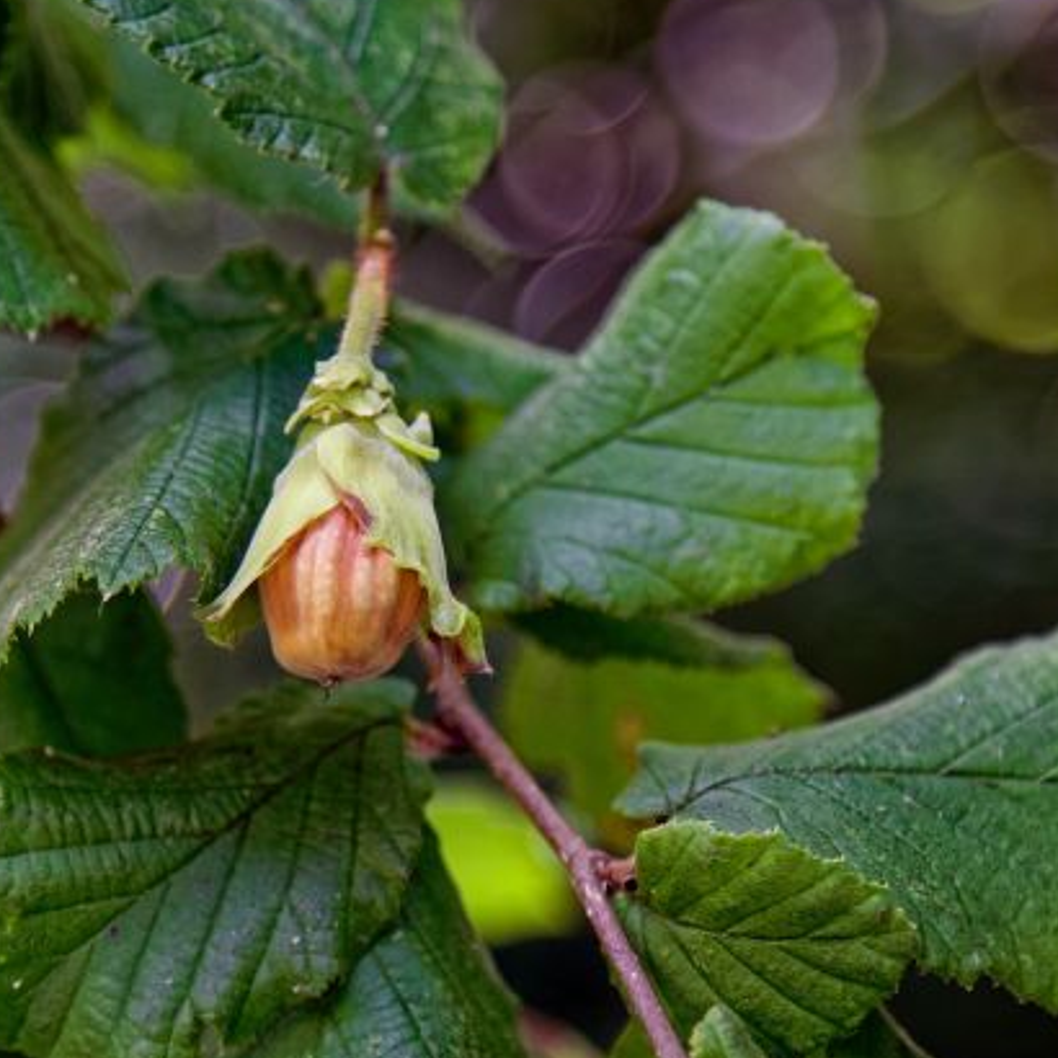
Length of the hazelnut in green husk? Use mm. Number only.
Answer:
32
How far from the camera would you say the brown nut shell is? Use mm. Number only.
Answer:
279
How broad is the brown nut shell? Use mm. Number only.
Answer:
16
